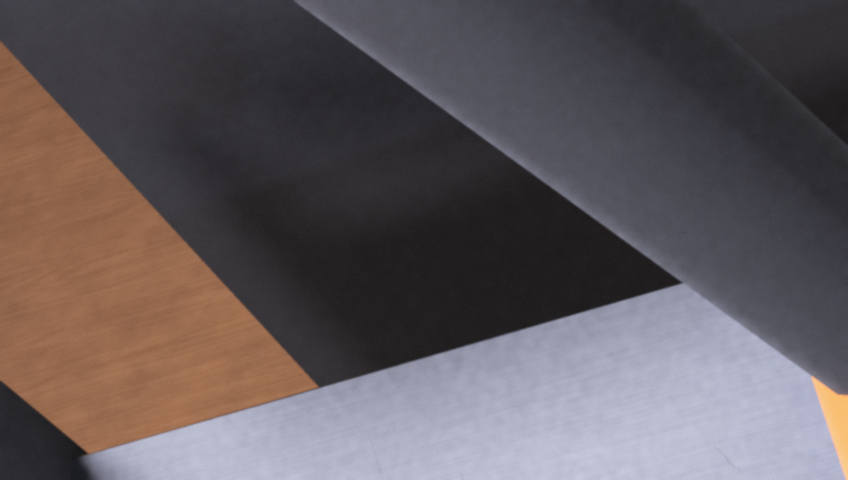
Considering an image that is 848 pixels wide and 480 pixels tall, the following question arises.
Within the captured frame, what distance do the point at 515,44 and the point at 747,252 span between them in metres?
0.11

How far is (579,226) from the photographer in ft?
4.06

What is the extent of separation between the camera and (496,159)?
3.841 feet

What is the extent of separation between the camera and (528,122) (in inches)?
17.22

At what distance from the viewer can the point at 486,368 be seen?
872 millimetres

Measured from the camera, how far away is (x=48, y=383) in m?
2.14

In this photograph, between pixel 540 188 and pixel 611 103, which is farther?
pixel 540 188

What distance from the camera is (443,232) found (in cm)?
123.0

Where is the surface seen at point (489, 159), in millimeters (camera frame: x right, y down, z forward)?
(42, -51, 1170)

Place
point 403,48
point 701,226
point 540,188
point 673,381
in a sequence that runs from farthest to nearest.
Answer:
point 540,188 → point 673,381 → point 701,226 → point 403,48

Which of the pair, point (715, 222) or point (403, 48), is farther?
point (715, 222)

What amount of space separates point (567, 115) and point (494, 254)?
2.690ft

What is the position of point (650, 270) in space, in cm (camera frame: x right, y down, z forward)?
(15.8, 2.1, 128.5)

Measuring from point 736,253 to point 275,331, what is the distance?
84.3cm

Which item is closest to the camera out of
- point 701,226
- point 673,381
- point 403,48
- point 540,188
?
point 403,48

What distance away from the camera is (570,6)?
1.370 feet

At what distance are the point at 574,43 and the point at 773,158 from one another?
82 mm

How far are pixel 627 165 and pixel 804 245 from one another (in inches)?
2.79

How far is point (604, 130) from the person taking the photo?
1.453 ft

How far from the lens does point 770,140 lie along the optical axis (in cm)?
47.6

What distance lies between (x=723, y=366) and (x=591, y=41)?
1.386 ft

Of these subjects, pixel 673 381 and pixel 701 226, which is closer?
pixel 701 226

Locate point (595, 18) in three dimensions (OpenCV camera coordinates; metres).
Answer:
(0.039, -0.051, 0.423)
